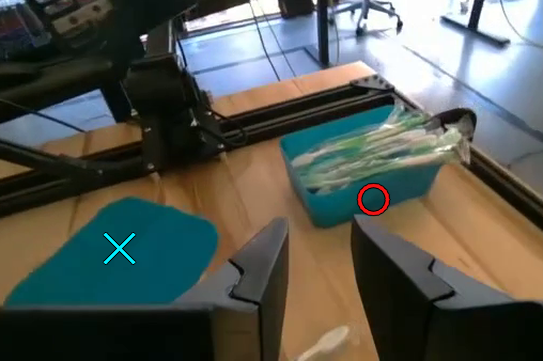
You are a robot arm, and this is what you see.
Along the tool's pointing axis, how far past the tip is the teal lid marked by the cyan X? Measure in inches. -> Around 10.5 inches forward.
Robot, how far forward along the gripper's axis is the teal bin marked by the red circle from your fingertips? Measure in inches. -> The teal bin marked by the red circle is 11.1 inches ahead.
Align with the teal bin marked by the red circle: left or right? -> I'm going with right.
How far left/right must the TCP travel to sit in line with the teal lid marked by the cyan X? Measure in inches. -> 8.9 inches left.
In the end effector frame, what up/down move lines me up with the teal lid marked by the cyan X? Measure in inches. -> Around 7.3 inches down, I think.
